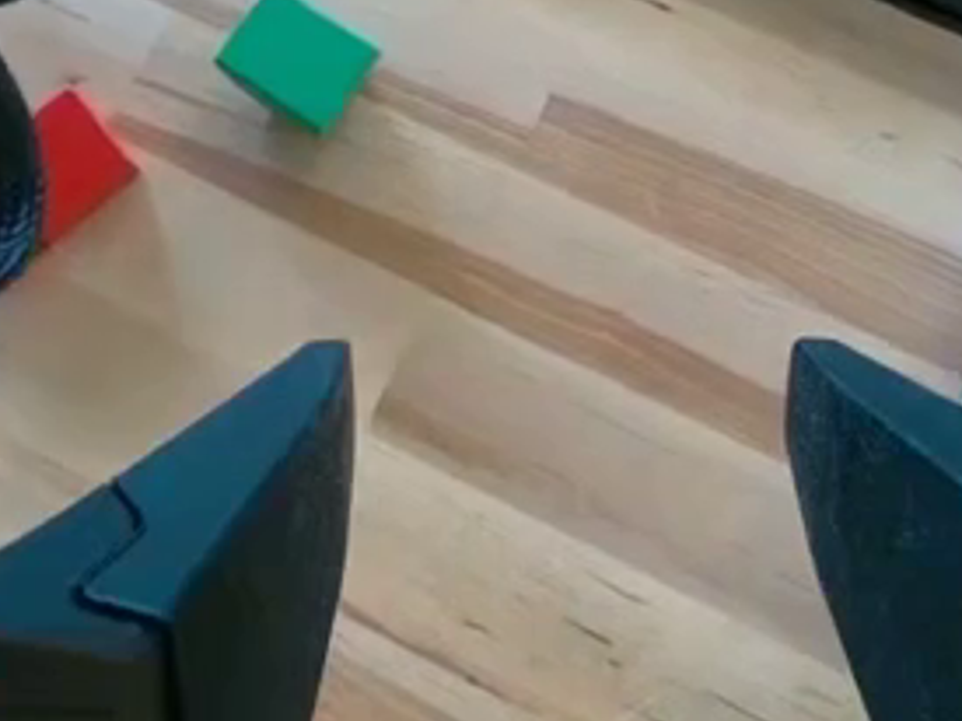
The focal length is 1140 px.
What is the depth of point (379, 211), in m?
0.34
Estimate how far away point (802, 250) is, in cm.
33.6
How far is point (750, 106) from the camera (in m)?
0.35
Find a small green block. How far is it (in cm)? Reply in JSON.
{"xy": [295, 61], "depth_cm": 32.9}
